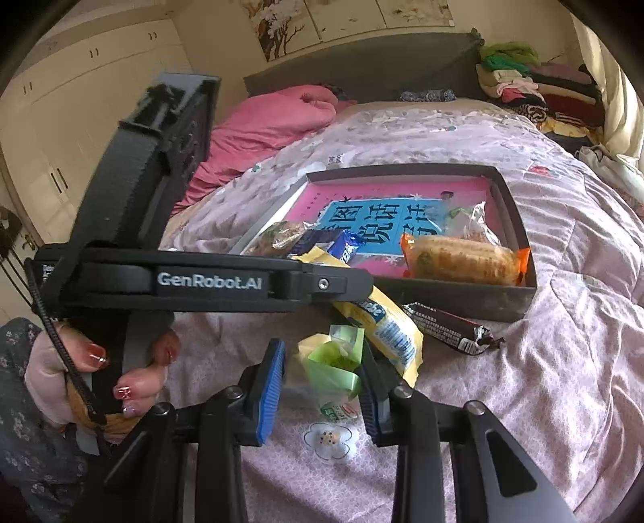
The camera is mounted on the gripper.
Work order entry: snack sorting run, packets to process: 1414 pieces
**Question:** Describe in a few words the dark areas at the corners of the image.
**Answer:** Black, curved wide-angle lens vignetting

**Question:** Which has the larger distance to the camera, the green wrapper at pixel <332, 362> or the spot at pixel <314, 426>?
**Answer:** The spot at pixel <314, 426> is the farther one.

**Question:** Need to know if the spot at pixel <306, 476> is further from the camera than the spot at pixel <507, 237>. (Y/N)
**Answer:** N

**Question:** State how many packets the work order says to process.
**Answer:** The work order says to process 1414 pieces.

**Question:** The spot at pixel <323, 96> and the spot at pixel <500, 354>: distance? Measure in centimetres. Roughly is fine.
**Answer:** I get 144 centimetres.

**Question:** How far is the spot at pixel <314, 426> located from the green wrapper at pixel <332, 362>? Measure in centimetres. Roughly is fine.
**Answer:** The distance is about 7 centimetres.

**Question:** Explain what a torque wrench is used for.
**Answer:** A torque wrench is used to tighten a nut or bolt to a specific torque.

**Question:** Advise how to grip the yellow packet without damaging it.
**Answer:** Close the jaws gently on the packet so that the wrapper doesn't tear and the contents aren't crushed.

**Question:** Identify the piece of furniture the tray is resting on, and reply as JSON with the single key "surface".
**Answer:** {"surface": "bed"}

